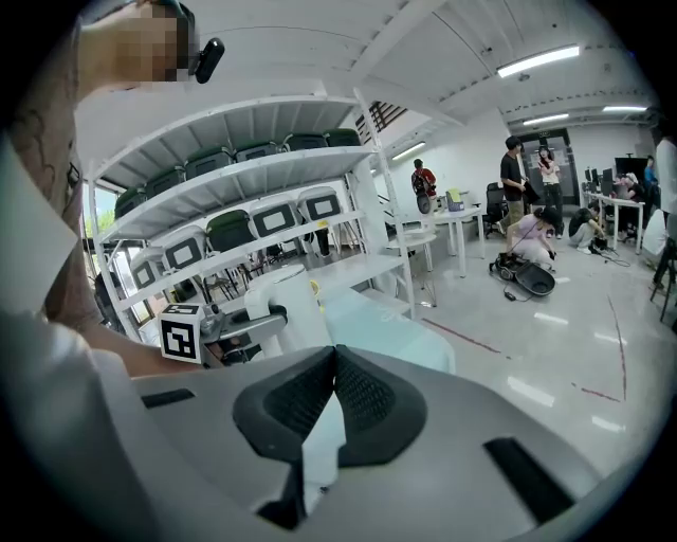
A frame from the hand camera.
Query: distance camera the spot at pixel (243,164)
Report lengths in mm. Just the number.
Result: 677
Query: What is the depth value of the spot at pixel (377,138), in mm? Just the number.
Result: 966
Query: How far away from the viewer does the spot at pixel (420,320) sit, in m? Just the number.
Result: 1.343
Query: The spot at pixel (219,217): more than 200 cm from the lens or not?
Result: No
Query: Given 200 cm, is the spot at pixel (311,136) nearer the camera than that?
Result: Yes
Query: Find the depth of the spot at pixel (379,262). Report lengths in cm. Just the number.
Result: 127.8
